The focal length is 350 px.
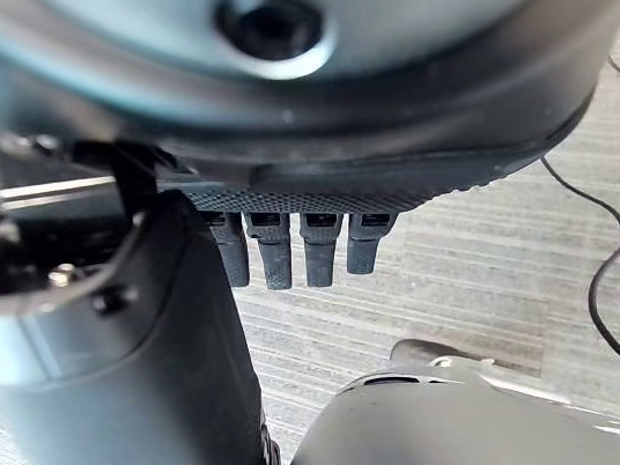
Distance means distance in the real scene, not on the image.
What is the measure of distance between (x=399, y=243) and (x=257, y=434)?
583 mm

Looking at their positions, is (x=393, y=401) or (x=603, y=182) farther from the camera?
(x=603, y=182)

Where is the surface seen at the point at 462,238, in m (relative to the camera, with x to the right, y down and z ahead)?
(0.263, 0.011, 0.596)

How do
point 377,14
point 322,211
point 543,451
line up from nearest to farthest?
point 377,14 → point 322,211 → point 543,451

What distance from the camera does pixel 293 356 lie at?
0.675 m

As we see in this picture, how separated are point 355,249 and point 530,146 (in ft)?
0.294

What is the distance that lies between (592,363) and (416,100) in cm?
66.6

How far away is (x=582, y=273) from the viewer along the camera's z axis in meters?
0.538

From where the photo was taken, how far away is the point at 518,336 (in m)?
0.555

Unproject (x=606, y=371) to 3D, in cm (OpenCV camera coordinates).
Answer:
(45.5, 21.4, 51.5)

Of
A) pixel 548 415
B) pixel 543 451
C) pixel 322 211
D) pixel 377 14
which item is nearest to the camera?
pixel 377 14

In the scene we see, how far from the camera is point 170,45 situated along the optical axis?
0.048 meters

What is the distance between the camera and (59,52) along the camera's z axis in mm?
47

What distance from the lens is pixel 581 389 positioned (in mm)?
522

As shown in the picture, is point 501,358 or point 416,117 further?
point 501,358

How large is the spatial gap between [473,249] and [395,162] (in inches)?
23.05

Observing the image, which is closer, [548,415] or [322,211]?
[322,211]

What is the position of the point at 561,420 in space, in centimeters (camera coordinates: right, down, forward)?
(11.1, 8.3, 14.9)

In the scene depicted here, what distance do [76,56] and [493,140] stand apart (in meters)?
0.069

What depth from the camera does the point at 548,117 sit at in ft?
0.213

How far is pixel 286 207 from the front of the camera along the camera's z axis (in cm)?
8.5

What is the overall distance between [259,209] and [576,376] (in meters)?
0.656

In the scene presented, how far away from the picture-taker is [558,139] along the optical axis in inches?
2.79
